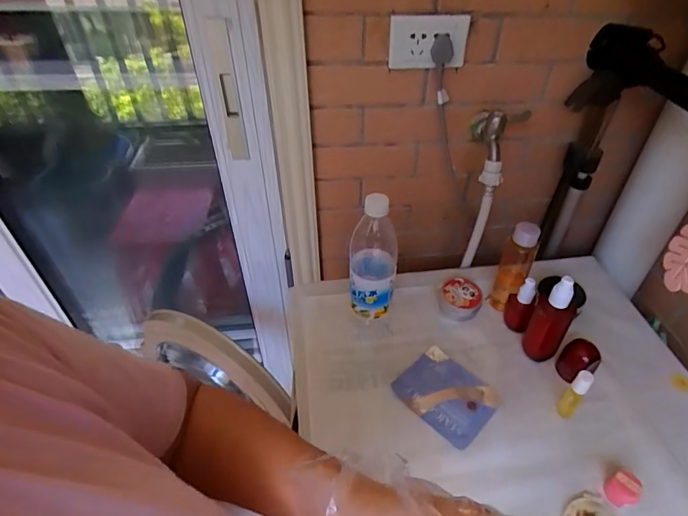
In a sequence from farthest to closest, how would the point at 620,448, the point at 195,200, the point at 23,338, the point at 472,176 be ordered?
the point at 195,200
the point at 472,176
the point at 620,448
the point at 23,338

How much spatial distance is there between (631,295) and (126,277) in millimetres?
1589

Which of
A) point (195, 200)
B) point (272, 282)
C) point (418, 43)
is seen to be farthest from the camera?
point (195, 200)

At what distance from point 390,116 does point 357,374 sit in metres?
0.438

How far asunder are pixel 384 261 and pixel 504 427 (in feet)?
0.916

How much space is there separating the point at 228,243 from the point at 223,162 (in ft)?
2.577

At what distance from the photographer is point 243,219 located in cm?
98.8

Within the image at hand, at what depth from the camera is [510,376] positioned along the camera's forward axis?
0.623m

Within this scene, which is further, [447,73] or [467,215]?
[467,215]

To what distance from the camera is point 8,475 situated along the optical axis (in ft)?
0.589

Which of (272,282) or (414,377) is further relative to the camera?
(272,282)

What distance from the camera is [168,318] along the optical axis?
93.1 cm

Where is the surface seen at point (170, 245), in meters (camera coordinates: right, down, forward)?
(-0.565, -0.041, 1.462)

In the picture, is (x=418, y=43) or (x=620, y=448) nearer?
(x=620, y=448)

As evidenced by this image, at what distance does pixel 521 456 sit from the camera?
0.538 meters

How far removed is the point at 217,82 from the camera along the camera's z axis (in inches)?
29.82

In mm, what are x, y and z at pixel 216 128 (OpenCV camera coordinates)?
(-233, -240, 818)

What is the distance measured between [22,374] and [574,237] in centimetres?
100.9

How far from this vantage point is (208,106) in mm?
767

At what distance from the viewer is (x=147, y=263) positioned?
5.066ft

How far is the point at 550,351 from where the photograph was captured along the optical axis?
2.016 feet

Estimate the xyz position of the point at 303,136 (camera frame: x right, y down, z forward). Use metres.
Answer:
(-0.073, -0.223, 0.800)

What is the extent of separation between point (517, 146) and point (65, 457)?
856 mm
